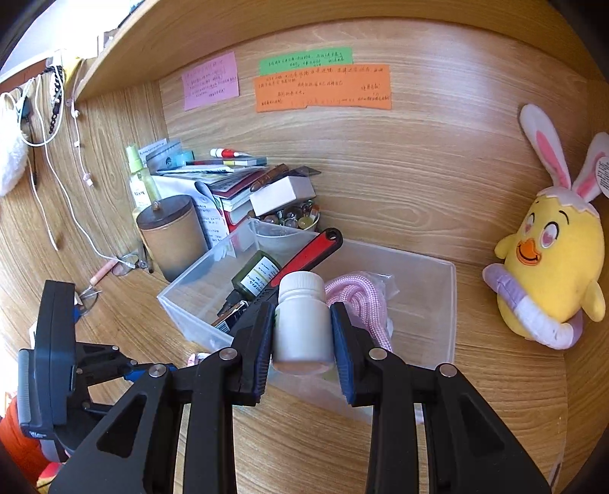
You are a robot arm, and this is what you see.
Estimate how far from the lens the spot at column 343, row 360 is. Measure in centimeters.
Approximately 8.2 centimeters.
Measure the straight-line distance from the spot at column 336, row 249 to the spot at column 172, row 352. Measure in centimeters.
Approximately 22.6 centimeters.
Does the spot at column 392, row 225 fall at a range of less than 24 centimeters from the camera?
Nope.
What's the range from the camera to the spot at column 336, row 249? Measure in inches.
Approximately 9.7 inches.
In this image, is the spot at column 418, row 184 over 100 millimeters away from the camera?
Yep.
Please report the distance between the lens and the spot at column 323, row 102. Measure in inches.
Approximately 11.0 inches.
